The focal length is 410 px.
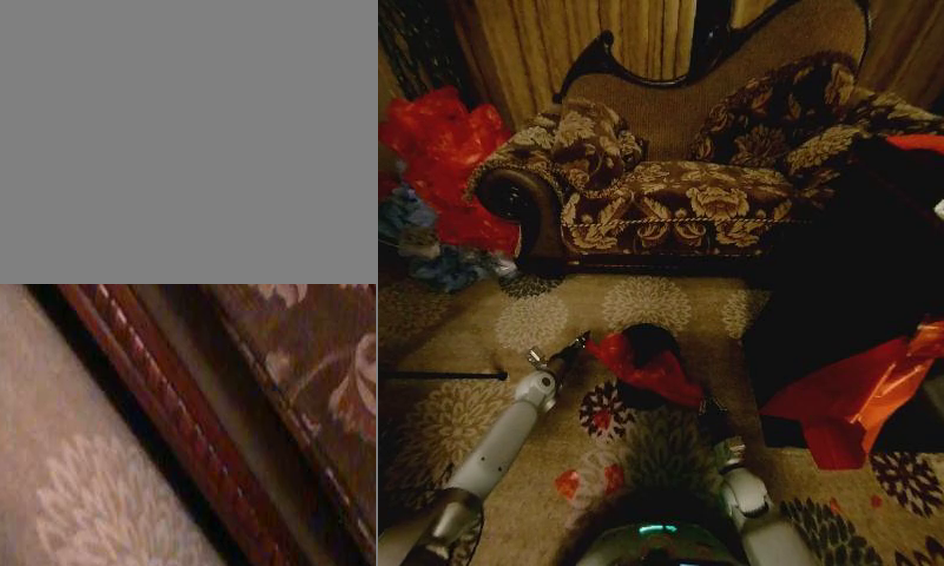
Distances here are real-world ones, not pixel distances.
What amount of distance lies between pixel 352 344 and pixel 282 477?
0.742ft

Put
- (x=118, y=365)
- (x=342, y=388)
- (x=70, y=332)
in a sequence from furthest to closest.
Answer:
(x=70, y=332) > (x=118, y=365) > (x=342, y=388)

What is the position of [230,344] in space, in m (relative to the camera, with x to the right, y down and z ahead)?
(0.063, -0.091, 0.641)

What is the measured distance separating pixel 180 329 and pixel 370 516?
1.168 ft

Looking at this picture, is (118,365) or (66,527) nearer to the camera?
(66,527)

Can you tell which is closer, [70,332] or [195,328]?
[195,328]

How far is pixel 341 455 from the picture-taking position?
2.001 ft

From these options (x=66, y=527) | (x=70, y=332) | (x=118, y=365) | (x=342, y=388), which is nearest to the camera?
(x=66, y=527)

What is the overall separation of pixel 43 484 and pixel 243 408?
13.16 inches

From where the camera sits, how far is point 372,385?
58.4cm

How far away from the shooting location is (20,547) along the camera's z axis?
17.21 inches

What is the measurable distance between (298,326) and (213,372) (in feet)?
0.52

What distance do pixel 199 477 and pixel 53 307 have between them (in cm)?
34.1

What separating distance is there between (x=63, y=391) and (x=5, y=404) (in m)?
0.13

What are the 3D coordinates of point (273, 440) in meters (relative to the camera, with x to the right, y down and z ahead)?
(0.140, 0.020, 0.700)

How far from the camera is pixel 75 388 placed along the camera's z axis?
0.66m

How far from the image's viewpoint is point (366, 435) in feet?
1.98

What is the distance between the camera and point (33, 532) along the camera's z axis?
1.513 ft

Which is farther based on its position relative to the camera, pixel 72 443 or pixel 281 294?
pixel 72 443

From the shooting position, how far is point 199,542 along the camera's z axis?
31.87 inches

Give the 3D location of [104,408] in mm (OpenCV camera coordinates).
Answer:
(-147, -23, 713)

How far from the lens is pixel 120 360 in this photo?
0.64m

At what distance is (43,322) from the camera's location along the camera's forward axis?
2.192 feet
